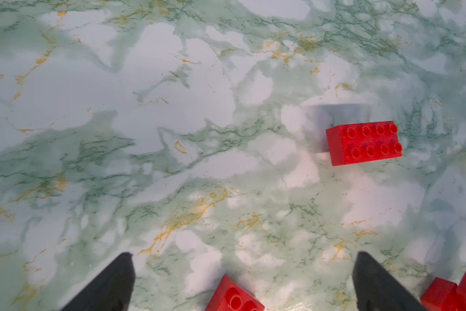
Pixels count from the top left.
Please report the distance between the lens and the long red studded plastic brick at column 358, row 143. Use inches. 9 inches.
